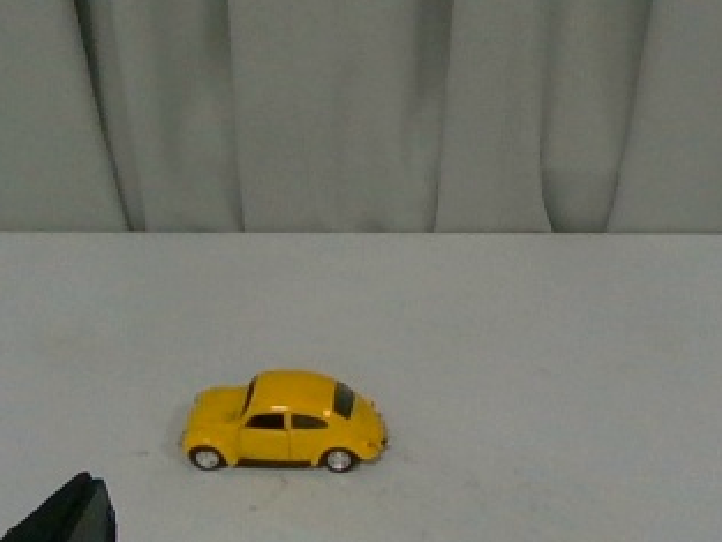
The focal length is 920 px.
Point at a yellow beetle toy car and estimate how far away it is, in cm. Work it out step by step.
Pixel: (298, 418)
Edge pixels: (190, 418), (384, 422)
Size in the image = √((384 - 190)² + (422 - 418)²) = 194 px
Physical size ≈ 9.6 cm
Depth = focal length · physical size / size in the image = 920 · 9.6 / 194 = 45.5 cm
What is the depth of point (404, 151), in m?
0.635
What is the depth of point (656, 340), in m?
0.576
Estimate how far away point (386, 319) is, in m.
0.597
